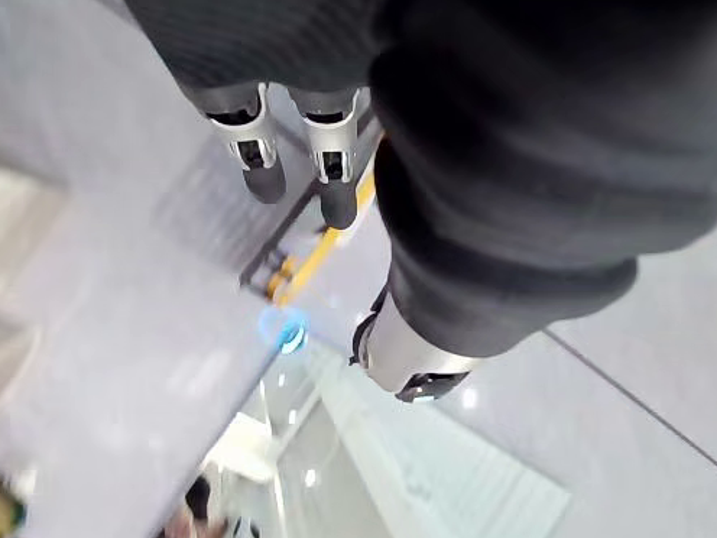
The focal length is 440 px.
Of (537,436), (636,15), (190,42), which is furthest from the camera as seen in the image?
(537,436)

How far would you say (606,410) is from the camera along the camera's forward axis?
83.0 cm

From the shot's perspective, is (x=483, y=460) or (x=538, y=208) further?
(x=483, y=460)

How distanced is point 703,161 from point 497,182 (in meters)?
0.027

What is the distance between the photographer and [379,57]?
3.19 inches

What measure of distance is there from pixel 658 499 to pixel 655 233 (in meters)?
1.147

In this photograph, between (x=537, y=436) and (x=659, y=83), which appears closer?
(x=659, y=83)

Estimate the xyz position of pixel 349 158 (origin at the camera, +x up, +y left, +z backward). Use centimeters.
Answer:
(4.6, 0.4, -18.6)

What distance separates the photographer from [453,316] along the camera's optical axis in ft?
0.346

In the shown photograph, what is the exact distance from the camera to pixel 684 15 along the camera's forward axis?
47 millimetres

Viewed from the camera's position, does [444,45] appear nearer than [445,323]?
Yes

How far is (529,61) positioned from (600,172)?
0.018m

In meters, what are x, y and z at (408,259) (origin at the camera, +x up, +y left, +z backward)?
(0.002, -0.011, -0.097)

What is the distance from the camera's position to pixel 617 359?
2.636 feet

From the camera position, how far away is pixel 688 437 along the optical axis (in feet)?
2.835

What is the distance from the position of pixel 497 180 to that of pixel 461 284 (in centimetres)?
2.6

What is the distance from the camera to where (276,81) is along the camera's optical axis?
0.337 ft

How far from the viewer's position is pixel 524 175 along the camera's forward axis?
6.5 cm

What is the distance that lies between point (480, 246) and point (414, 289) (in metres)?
0.032

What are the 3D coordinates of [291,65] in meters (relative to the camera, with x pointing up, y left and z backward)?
(0.042, 0.014, -0.095)

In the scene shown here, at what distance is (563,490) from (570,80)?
1.048m

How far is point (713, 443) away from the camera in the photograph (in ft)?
2.893

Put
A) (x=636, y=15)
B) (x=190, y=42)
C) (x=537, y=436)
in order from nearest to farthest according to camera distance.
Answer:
(x=636, y=15)
(x=190, y=42)
(x=537, y=436)
